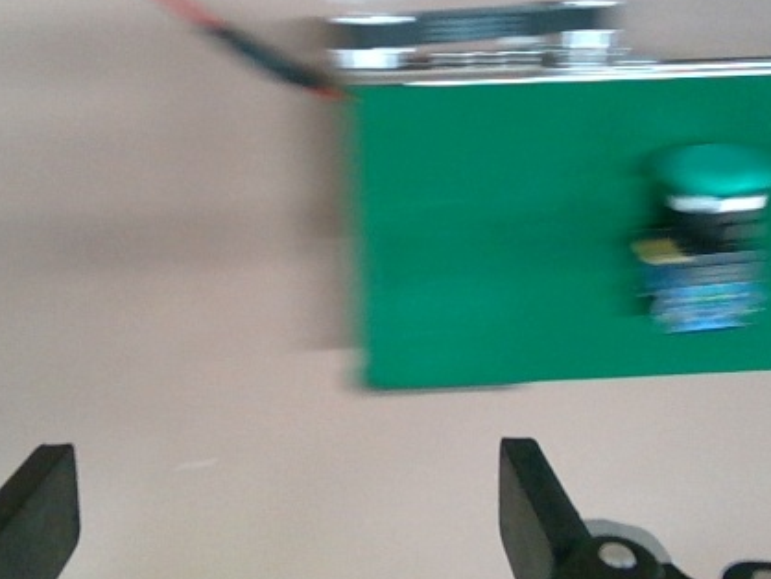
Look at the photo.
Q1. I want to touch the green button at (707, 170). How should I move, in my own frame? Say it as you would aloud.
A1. right by seventeen centimetres, up by six centimetres and forward by fourteen centimetres

